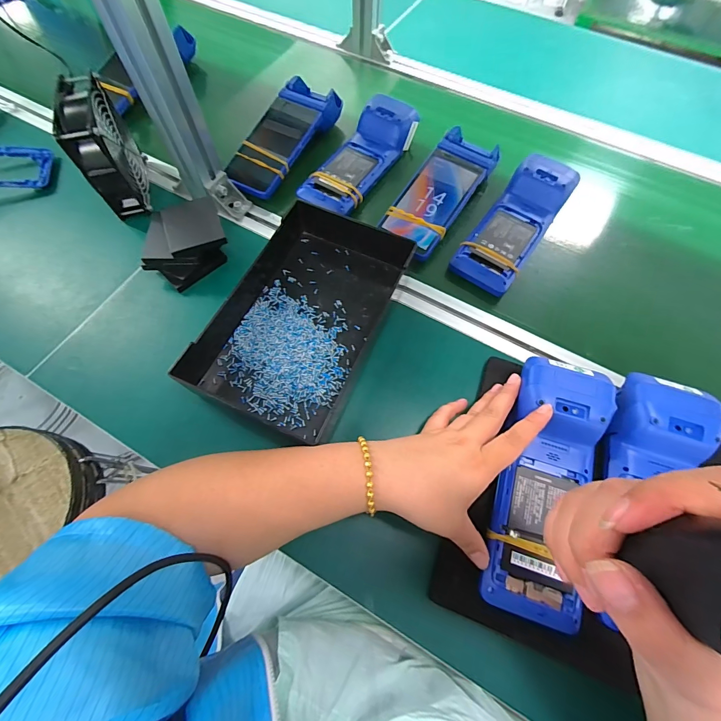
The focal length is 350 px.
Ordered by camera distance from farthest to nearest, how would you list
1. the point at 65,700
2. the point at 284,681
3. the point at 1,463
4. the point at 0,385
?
the point at 0,385, the point at 1,463, the point at 284,681, the point at 65,700

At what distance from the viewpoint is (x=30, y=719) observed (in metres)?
0.16

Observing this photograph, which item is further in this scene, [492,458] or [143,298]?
[143,298]

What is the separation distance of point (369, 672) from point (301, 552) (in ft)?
0.33

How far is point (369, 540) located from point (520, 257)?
378 mm

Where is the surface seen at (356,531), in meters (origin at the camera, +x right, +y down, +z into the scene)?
(-0.003, 0.157, 0.318)

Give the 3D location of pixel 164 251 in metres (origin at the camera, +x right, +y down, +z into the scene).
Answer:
(-0.232, -0.129, 0.410)

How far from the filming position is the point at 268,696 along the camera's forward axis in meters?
0.22

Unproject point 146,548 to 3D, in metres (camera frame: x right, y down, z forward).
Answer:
(-0.152, 0.134, 0.246)

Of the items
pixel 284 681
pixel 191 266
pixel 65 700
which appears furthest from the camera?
pixel 191 266

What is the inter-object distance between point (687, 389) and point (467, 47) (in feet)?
2.50

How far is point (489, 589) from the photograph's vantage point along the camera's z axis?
0.29 m

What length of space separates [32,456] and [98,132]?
0.52m

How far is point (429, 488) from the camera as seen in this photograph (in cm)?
27.7

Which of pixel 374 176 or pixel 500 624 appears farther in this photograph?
pixel 374 176

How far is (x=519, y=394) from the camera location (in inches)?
13.25

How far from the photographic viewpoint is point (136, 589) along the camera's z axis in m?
0.22

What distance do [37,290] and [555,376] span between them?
60.7cm

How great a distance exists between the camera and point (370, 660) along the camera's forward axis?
26.7cm

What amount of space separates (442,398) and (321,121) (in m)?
0.45

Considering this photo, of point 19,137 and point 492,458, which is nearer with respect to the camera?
point 492,458

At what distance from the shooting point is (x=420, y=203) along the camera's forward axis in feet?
1.53

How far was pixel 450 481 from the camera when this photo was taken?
0.920ft
